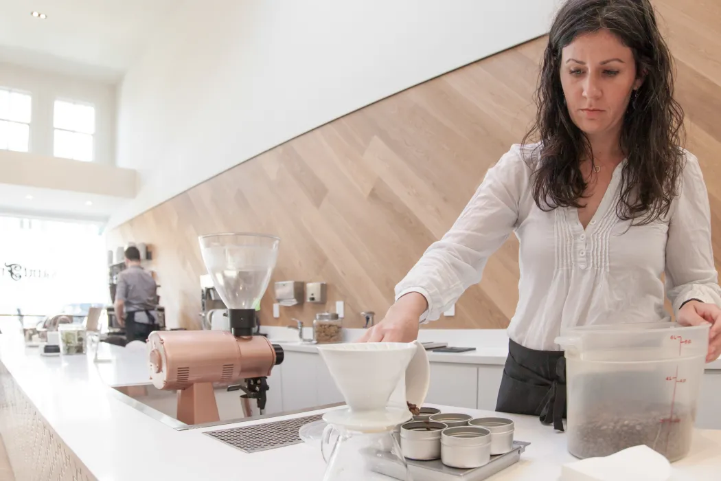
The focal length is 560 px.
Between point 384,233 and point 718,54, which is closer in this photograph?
point 718,54

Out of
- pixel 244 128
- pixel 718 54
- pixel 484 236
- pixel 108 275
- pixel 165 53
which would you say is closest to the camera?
pixel 484 236

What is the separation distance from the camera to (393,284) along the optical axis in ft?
12.0

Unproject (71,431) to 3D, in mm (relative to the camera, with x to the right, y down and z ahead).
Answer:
(-620, 410, 1196)

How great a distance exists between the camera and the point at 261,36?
522 cm

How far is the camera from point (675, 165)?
1.20 metres

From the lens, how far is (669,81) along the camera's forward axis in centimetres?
126

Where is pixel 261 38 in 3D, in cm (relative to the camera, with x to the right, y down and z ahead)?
(-93, -190, 523)

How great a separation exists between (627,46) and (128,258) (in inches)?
257

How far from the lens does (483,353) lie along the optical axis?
8.64 ft

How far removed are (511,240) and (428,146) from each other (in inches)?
33.9

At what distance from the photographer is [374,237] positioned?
12.6 ft

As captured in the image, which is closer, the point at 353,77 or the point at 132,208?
the point at 353,77

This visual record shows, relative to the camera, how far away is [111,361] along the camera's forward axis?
2.90 meters

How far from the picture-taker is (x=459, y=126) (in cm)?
323

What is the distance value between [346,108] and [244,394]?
291 centimetres

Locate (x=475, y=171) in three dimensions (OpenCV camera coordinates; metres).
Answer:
(0.64, -0.39, 3.13)

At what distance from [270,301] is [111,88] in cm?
704

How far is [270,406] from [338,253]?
3.85 feet

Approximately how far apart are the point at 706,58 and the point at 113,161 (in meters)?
9.72

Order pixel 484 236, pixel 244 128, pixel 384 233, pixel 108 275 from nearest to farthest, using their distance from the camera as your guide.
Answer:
pixel 484 236, pixel 384 233, pixel 244 128, pixel 108 275

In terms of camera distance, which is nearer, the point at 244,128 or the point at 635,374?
the point at 635,374

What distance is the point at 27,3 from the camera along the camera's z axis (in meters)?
7.18
